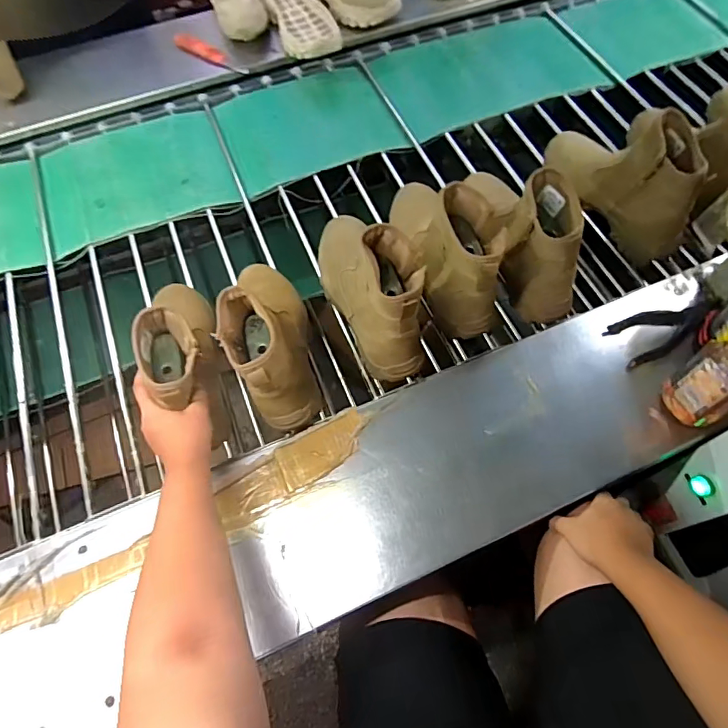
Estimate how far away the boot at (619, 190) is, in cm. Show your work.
Endpoints: (560, 133), (668, 257)
Physical span ≈ 27.1 cm
Span in pixels = √((668 − 560)² + (257 − 133)²) = 164 px
Focal length ≈ 470 px
Distance = focal length × physical span / span in pixels = 470 × 27.1 / 164 = 77.7 cm
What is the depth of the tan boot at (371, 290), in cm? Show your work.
Endpoints: (334, 219), (417, 373)
Physical span ≈ 25.7 cm
Span in pixels = √((417 − 334)² + (373 − 219)²) = 175 px
Distance = focal length × physical span / span in pixels = 470 × 25.7 / 175 = 69.0 cm
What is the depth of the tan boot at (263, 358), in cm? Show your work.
Endpoints: (238, 277), (313, 422)
Physical span ≈ 22.5 cm
Span in pixels = √((313 − 238)² + (422 − 277)²) = 163 px
Distance = focal length × physical span / span in pixels = 470 × 22.5 / 163 = 64.9 cm
